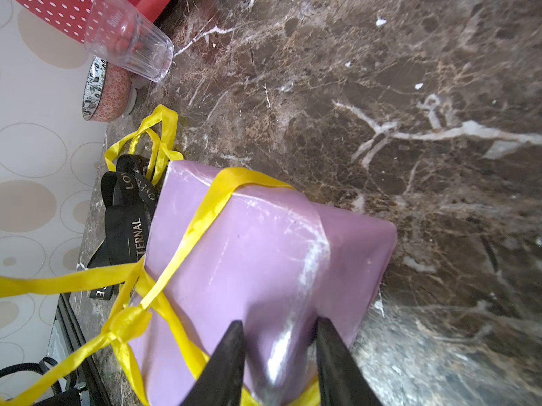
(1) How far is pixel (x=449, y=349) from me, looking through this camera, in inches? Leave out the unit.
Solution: 4.4
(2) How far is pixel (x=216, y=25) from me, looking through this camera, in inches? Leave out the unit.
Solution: 11.3
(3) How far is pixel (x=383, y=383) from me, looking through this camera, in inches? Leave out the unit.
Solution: 5.1
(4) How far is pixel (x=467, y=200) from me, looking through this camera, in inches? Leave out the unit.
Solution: 4.5
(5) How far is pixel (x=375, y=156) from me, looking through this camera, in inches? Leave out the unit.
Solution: 5.8
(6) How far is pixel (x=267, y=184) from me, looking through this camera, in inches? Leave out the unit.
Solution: 4.9
